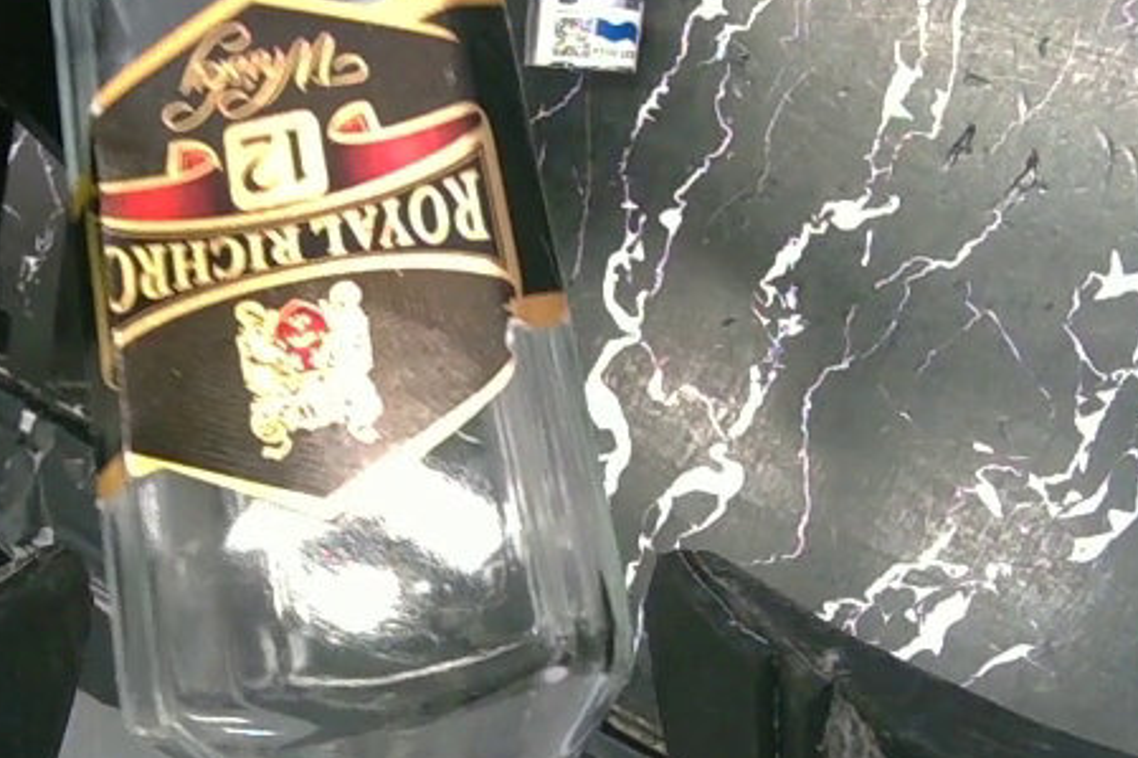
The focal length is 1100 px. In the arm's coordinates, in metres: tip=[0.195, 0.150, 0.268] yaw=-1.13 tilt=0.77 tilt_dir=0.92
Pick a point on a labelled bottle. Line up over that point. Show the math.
Labelled bottle: pixel (361, 556)
Spot straight below the gripper: (369, 569)
Gap right in the image ≈ 0.005 m
Gap up in the image ≈ 0.006 m
Image right, in the arm's axes = (cos(yaw), sin(yaw)) = (cos(-1.13), sin(-1.13)) = (0.427, -0.904)
Image up, in the arm's axes = (-sin(yaw), cos(yaw)) = (0.904, 0.427)
Move = gap right × image right + gap up × image up = 0.005 × (0.427, -0.904) + 0.006 × (0.904, 0.427) = (0.008, -0.002) m
Target = tip + move = (0.195, 0.150) + (0.008, -0.002) = (0.203, 0.148) m
Distance to move = √(0.008² + (-0.002)²) = 0.008 m
Already lined up (within 0.02 m)? 0.008 < 0.02, so yes
